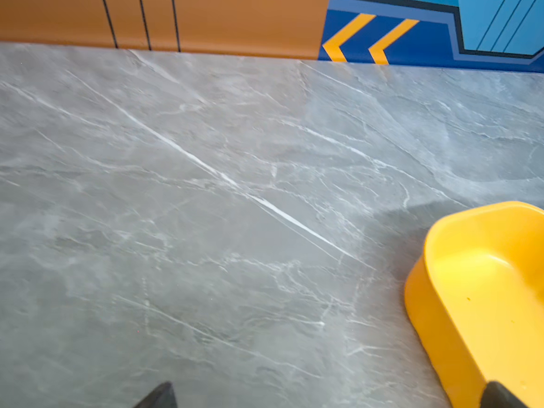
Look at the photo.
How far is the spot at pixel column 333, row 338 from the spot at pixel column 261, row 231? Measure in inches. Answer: 4.2 in.
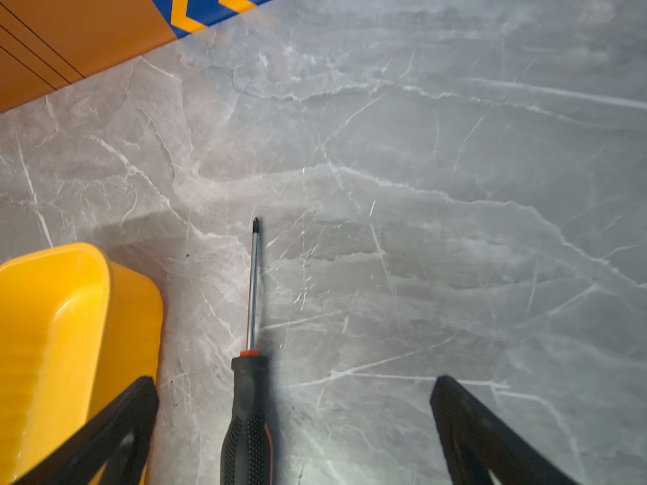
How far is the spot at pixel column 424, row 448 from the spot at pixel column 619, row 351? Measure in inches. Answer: 4.4 in.
